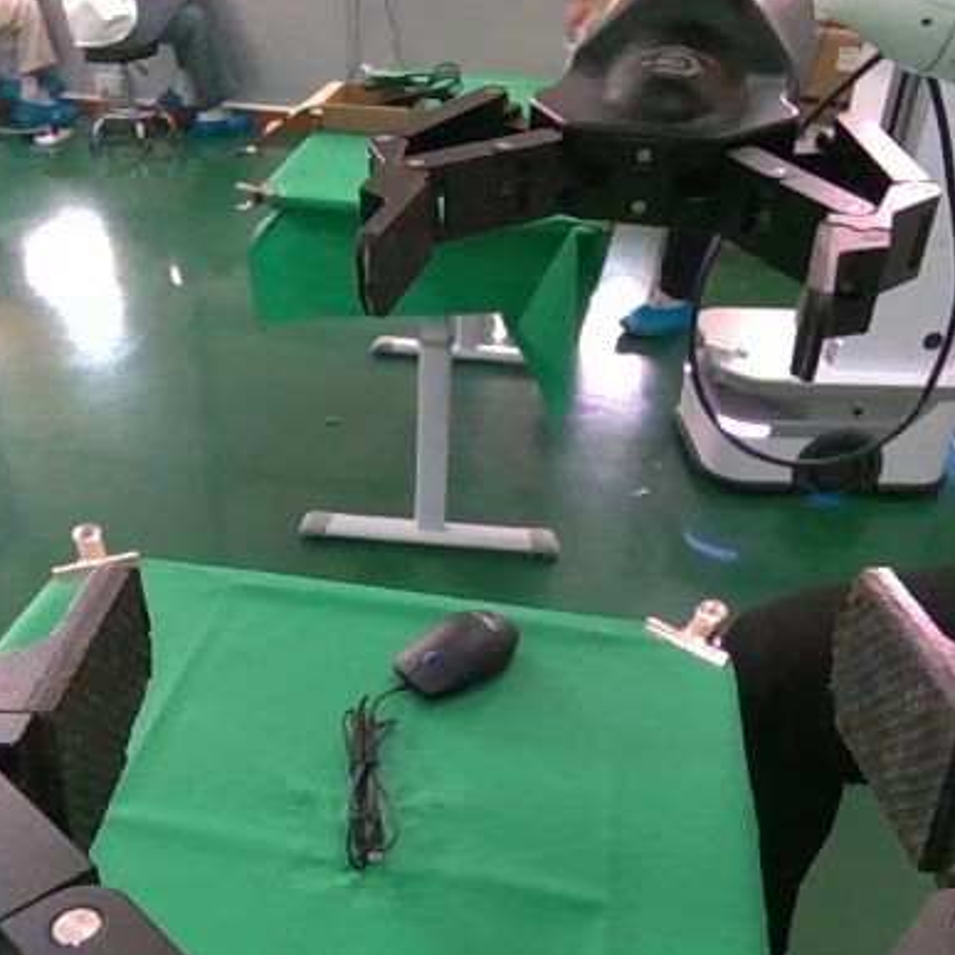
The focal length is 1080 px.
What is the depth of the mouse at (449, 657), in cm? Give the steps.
Real span ≈ 9.6 cm
Edges: (405, 680), (513, 626)
Span in pixels = √((513 - 405)² + (680 - 626)²) = 121 px
Depth = focal length × real span / span in pixels = 1080 × 9.6 / 121 = 85.7 cm
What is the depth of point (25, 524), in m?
2.235
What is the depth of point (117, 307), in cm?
319.6
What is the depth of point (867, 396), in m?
2.299
